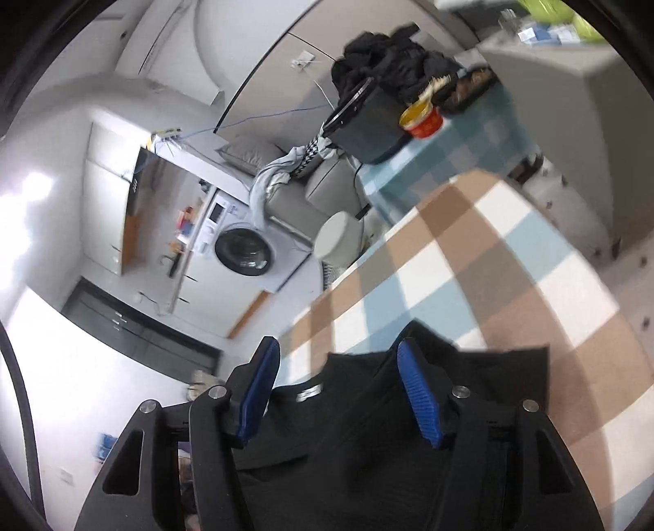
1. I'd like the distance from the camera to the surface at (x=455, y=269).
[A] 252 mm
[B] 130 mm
[A] 252 mm
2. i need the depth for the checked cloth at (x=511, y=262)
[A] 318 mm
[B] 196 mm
[B] 196 mm
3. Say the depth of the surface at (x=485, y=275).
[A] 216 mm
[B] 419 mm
[A] 216 mm
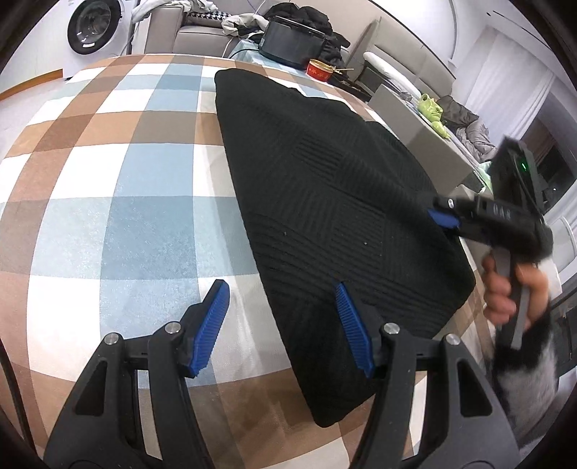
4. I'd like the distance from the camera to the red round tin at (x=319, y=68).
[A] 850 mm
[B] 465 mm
[A] 850 mm
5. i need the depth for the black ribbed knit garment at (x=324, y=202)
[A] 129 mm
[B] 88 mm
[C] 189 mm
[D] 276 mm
[C] 189 mm
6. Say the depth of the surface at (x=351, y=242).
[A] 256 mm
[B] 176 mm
[B] 176 mm
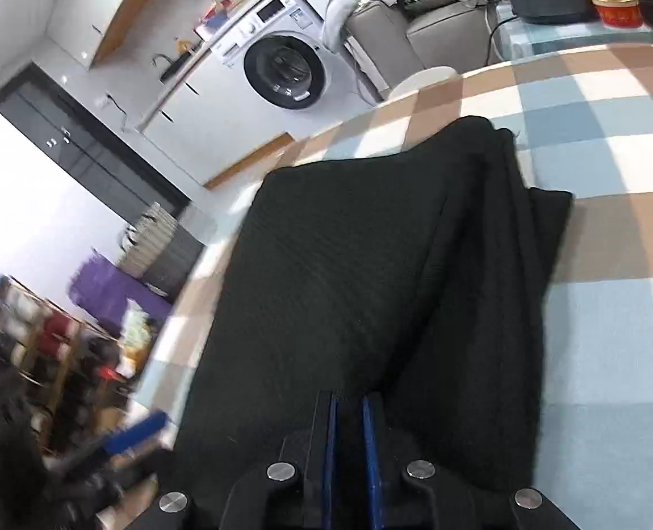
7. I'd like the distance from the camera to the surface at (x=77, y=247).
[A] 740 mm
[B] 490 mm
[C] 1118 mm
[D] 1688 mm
[D] 1688 mm
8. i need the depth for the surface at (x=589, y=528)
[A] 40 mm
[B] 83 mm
[B] 83 mm
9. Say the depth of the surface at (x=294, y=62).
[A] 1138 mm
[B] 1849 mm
[B] 1849 mm
